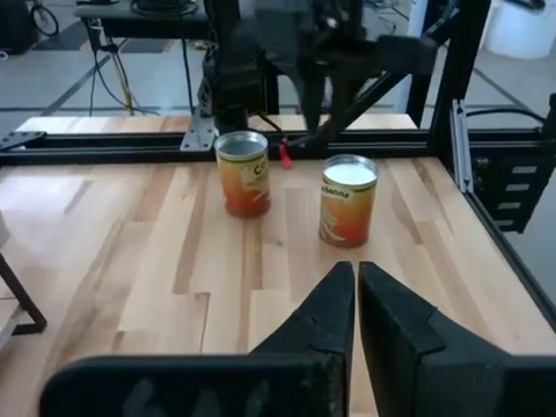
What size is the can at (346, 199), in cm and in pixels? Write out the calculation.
Real size ≈ 11.4 cm
Edge pixels: (341, 246), (352, 155)
Size in the image = √((352 − 341)² + (246 − 155)²) = 92 px
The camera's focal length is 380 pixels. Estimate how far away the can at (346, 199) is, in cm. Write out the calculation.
Depth = focal length × real size ÷ size in the image = 380 × 11.4 ÷ 92 = 47.1 cm
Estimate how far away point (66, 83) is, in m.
3.088
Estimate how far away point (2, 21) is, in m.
3.488
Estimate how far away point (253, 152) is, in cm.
47.2
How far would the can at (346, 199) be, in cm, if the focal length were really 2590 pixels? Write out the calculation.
Depth = focal length × real size ÷ size in the image = 2590 × 11.4 ÷ 92 = 320.9 cm
